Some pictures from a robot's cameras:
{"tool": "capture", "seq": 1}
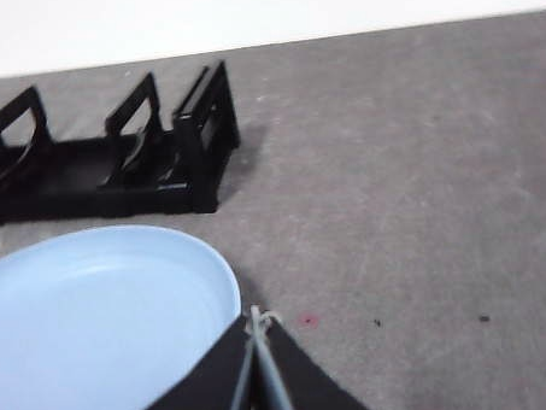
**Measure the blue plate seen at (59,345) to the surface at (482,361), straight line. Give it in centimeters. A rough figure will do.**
About 23 centimetres

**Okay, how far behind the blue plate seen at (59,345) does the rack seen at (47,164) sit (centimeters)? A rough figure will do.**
About 20 centimetres

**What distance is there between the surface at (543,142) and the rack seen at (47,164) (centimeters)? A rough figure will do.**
About 42 centimetres

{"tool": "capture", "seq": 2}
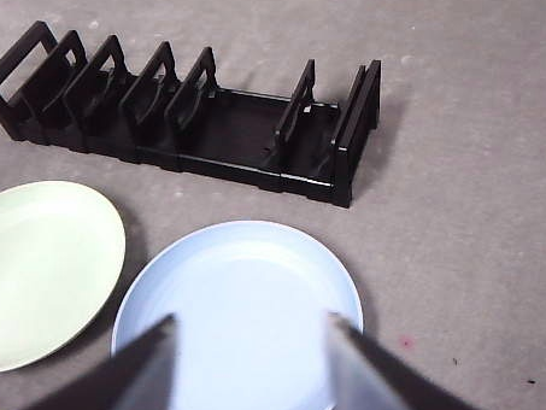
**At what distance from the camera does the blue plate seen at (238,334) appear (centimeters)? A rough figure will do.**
About 45 centimetres

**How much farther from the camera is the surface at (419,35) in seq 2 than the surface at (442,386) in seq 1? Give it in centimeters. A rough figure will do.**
40 centimetres

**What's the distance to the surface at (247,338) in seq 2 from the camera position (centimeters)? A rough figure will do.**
About 44 centimetres

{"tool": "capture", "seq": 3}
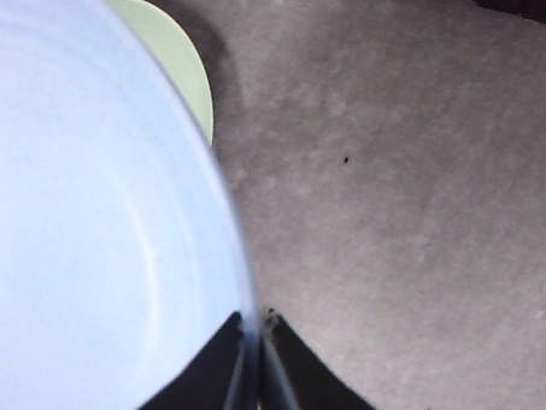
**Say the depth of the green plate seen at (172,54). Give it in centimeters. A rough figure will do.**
About 39 centimetres

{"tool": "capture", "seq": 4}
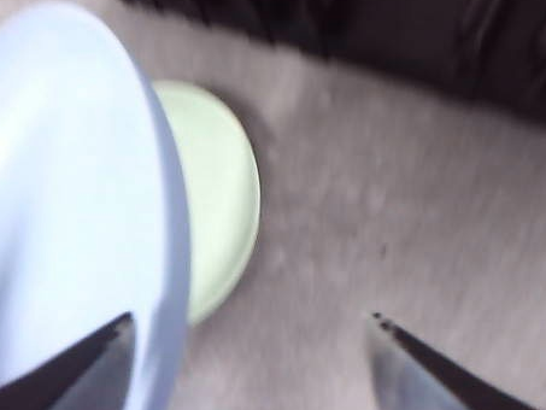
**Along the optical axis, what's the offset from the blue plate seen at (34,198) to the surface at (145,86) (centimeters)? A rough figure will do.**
About -9 centimetres

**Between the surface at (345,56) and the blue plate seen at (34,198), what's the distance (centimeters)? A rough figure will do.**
About 25 centimetres

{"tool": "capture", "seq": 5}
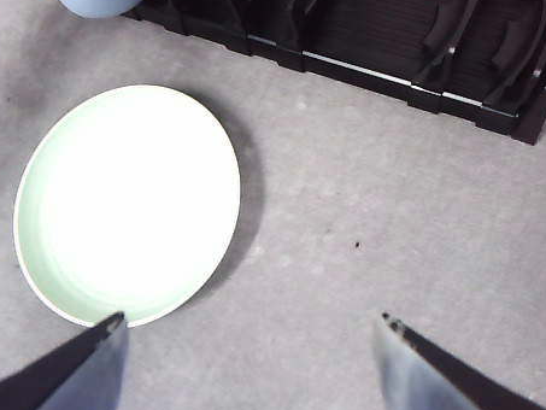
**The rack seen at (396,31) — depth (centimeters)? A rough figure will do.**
About 42 centimetres

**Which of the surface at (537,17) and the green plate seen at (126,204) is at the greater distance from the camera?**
The green plate seen at (126,204)

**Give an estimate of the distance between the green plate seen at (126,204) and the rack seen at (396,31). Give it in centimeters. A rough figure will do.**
About 26 centimetres

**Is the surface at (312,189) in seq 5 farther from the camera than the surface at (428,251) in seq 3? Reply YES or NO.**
YES

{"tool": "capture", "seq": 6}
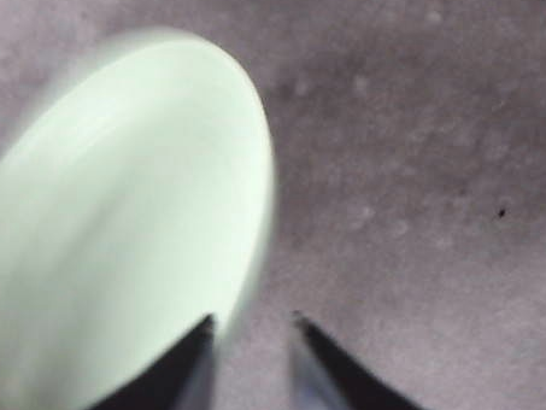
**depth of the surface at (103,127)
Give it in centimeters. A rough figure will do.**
About 28 centimetres

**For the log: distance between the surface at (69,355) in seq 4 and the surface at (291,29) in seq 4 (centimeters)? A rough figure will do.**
About 36 centimetres

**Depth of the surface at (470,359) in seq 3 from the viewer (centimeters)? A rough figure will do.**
About 33 centimetres

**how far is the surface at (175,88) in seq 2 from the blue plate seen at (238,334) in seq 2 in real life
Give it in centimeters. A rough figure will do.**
About 31 centimetres

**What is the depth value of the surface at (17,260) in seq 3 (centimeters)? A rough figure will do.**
About 18 centimetres

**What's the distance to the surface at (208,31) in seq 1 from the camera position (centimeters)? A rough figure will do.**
About 75 centimetres

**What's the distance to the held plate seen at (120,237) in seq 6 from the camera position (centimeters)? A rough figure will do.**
About 26 centimetres

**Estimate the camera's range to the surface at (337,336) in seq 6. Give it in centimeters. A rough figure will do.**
About 34 centimetres

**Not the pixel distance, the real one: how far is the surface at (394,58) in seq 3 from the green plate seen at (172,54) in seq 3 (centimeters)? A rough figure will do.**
About 16 centimetres

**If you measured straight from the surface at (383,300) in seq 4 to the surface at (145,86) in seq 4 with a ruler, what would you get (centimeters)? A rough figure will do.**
About 26 centimetres

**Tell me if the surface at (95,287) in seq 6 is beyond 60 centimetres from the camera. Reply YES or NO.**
NO

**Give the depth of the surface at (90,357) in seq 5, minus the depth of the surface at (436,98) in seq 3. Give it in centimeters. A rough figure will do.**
-24 centimetres

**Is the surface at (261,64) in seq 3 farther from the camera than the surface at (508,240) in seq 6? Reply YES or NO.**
YES

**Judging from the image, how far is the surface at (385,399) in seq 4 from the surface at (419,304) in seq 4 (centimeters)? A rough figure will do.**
About 26 centimetres

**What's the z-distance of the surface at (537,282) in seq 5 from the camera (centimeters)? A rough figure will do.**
About 36 centimetres

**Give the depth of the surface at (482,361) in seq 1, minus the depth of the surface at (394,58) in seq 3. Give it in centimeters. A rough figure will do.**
-10 centimetres

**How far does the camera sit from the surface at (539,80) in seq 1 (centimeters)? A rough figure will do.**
About 51 centimetres

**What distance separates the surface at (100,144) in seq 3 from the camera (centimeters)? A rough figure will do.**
About 16 centimetres

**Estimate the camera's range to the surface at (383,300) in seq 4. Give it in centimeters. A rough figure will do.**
About 37 centimetres

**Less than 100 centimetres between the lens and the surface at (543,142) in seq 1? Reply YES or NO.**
YES

